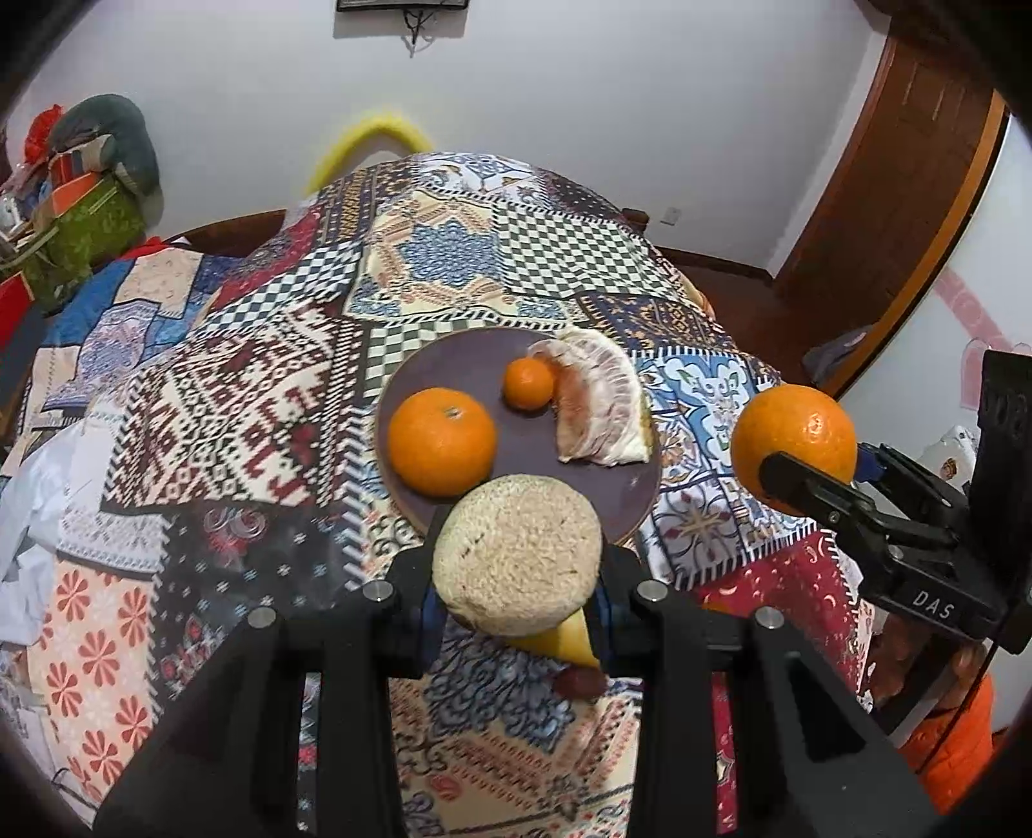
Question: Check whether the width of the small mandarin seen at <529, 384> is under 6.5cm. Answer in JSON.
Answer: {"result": true}

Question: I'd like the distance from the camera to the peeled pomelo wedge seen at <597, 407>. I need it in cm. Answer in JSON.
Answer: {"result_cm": 25.5}

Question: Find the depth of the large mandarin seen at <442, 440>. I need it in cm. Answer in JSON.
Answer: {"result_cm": 20.6}

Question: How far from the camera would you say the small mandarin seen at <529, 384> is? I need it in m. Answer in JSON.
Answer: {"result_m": 0.272}

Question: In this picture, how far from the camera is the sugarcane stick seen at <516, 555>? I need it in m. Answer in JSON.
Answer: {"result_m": 0.087}

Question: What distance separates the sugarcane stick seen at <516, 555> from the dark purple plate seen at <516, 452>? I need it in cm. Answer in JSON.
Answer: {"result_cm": 17.9}

